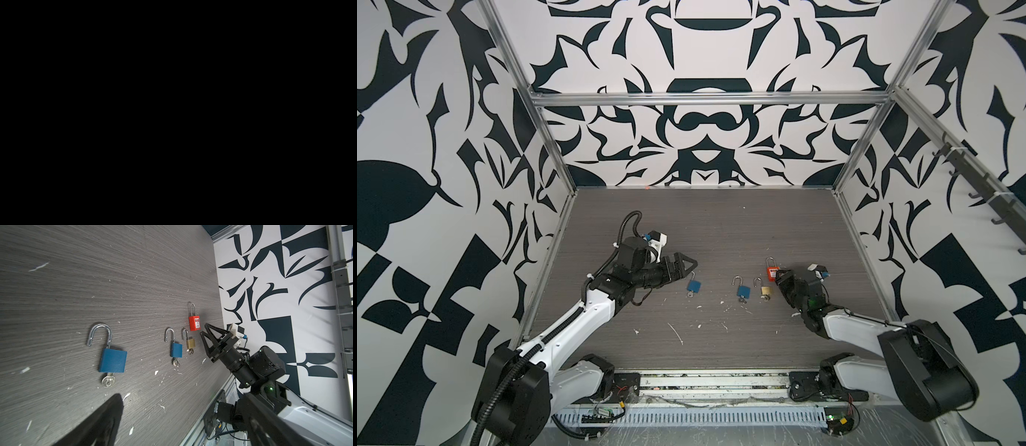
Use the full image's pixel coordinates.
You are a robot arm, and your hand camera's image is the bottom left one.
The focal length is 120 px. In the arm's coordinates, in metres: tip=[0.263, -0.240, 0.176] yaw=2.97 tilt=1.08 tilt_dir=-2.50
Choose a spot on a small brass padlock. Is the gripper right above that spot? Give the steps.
Small brass padlock: pixel (190, 343)
Where the gripper would land: (179, 402)
Error right in the picture ≈ 0.253 m
Error up in the picture ≈ 0.082 m
Picture right, in the arm's axes = (cos(yaw), sin(yaw)) = (cos(2.97), sin(2.97)) = (-0.985, 0.171)
Picture up, in the arm's axes = (-sin(yaw), cos(yaw)) = (-0.171, -0.985)
Move = error right × picture right + error up × picture up = 0.253 × (-0.985, 0.171) + 0.082 × (-0.171, -0.985) = (-0.263, -0.038) m
Target = tip + move = (0.263, -0.240) + (-0.263, -0.038) = (0.000, -0.278) m
Length of the move = √((-0.263)² + (-0.038)²) = 0.266 m
Lined up (within 0.02 m)? 0.266 ≥ 0.02, so no
